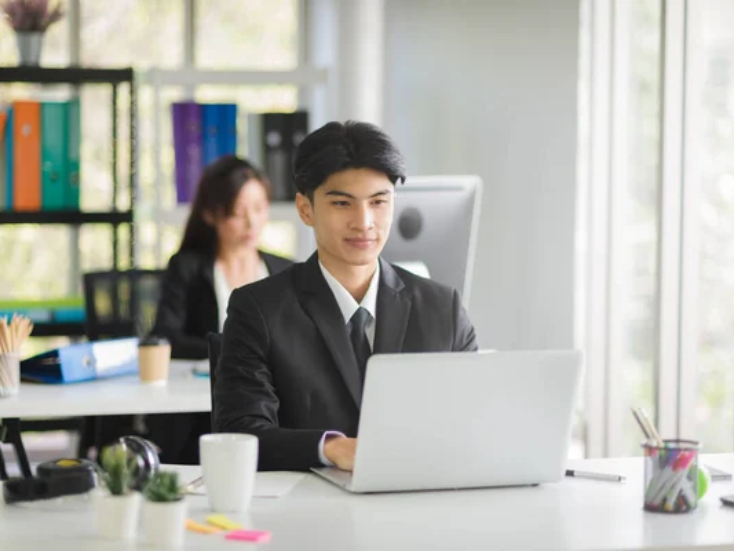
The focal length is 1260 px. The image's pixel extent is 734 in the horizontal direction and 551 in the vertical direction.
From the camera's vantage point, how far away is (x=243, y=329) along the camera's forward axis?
230 cm

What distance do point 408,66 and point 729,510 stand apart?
12.3 ft

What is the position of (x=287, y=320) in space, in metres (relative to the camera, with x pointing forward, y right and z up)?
(2.30, -0.15, -0.08)

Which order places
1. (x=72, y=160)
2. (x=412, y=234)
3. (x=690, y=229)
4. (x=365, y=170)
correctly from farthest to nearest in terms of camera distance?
(x=72, y=160) > (x=690, y=229) > (x=412, y=234) > (x=365, y=170)

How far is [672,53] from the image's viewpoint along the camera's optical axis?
12.9 feet

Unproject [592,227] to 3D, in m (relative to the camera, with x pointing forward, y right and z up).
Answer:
(4.62, 0.83, 0.17)

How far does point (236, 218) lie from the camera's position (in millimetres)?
4223

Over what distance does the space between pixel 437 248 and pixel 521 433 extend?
99cm

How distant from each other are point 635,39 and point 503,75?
686mm

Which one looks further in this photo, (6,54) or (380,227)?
(6,54)

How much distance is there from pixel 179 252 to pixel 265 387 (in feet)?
6.78

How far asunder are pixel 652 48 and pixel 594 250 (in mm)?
797

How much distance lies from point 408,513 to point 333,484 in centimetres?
23

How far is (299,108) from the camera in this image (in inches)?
224

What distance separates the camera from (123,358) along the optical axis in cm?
338

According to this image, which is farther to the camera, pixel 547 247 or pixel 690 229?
pixel 547 247

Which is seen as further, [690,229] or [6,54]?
[6,54]

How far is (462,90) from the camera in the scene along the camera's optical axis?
508 cm

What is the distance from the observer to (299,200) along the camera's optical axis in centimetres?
239

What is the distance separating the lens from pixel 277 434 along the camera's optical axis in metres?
2.12

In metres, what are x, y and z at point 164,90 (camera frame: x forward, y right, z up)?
(5.61, -0.90, 0.83)

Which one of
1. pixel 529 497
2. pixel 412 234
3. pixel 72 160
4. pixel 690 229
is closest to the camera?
pixel 529 497

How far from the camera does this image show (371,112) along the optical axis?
211 inches
